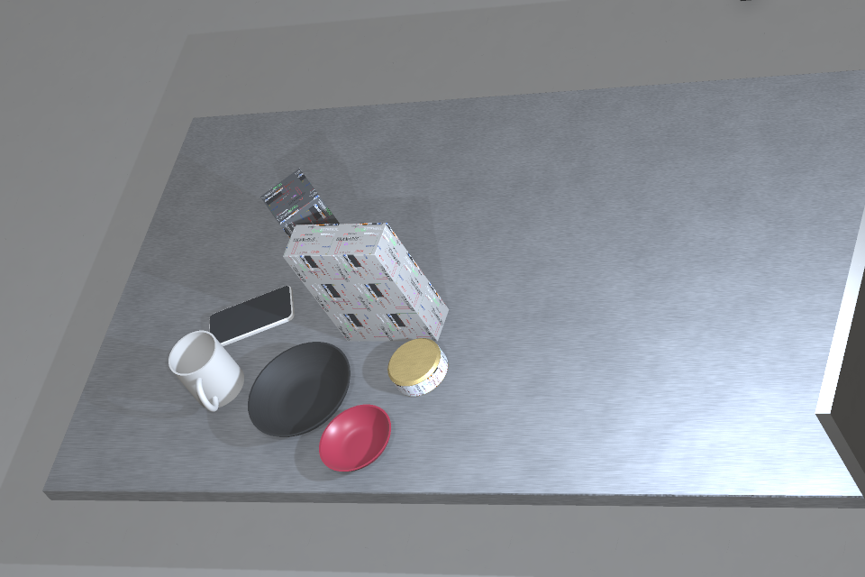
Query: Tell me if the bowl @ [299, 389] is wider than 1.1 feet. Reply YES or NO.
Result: NO.
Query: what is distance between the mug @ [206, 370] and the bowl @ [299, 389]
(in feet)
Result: About 0.5 feet.
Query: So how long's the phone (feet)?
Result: About 0.5 feet.
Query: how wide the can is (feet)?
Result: About 0.3 feet.
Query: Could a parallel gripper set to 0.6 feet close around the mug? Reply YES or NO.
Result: YES.
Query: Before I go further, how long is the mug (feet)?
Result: About 0.4 feet.
